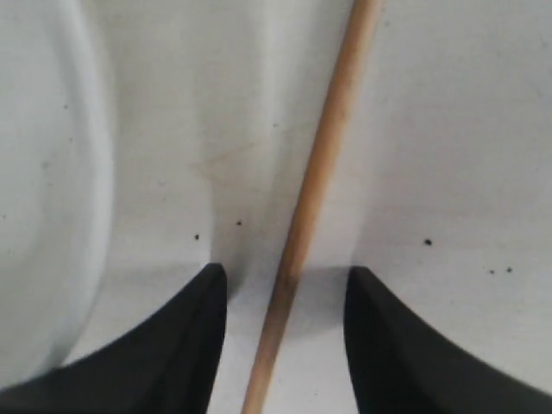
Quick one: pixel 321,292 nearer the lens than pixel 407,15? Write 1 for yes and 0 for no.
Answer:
0
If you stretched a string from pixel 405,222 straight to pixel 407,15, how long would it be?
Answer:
5.2cm
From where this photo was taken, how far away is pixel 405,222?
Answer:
11.5cm
